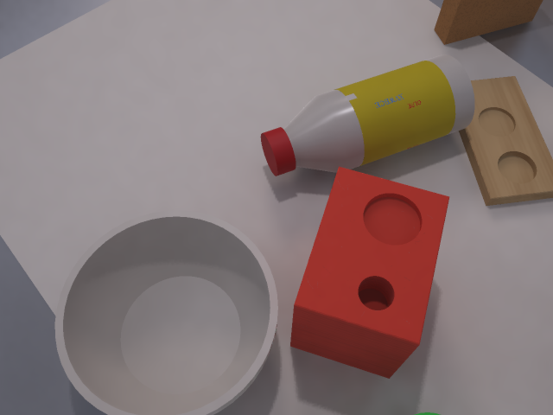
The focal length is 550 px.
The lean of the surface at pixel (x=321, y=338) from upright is 0 degrees.
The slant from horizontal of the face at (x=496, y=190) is 0 degrees.
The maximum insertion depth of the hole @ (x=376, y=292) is 1.8 cm.
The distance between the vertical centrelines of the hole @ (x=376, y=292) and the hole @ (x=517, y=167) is 16.5 cm.
